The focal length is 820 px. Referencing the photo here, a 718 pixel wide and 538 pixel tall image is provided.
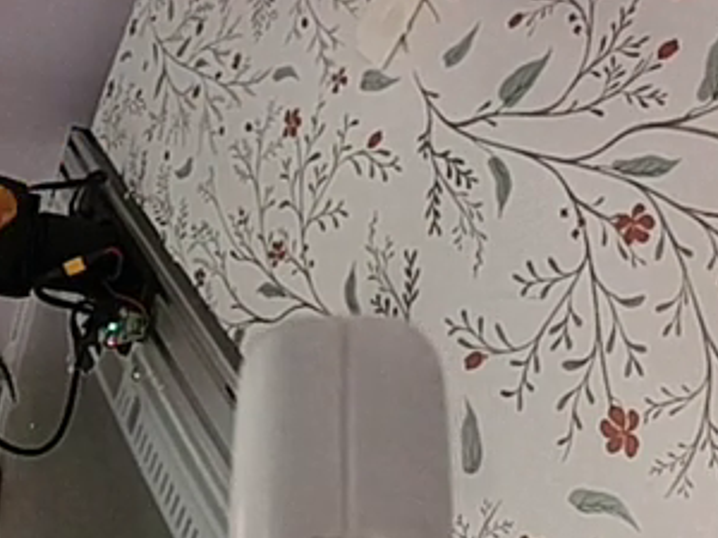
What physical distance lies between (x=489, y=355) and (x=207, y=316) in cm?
24.4

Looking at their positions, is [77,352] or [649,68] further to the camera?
[77,352]

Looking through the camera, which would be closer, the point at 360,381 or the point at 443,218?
the point at 360,381

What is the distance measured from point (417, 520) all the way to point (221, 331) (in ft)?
1.51

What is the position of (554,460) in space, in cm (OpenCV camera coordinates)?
(7.4, 7.2, 29.7)

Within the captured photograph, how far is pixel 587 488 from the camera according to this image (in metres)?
0.28

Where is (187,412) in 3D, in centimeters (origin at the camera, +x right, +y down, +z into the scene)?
(-11.1, 9.4, 52.2)

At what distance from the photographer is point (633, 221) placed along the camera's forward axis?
28.5 centimetres

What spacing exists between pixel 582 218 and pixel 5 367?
2.527ft

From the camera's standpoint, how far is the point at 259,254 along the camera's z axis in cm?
48.3

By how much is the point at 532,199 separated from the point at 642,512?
5.15 inches

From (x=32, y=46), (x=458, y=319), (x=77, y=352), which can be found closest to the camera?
(x=458, y=319)

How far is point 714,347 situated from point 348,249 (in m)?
0.21

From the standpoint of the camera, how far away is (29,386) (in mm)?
812

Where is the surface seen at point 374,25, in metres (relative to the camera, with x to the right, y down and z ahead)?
(0.009, -0.131, 0.427)

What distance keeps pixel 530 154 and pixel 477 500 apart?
144mm

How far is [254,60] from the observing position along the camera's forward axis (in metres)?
0.53

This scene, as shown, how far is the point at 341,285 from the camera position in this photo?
0.42m

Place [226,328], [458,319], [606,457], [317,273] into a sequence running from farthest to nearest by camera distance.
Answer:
[226,328]
[317,273]
[458,319]
[606,457]

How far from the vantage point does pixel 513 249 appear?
0.33 metres

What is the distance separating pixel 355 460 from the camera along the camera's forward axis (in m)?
0.06

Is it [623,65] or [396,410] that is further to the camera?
[623,65]

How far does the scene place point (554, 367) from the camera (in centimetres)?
30.5
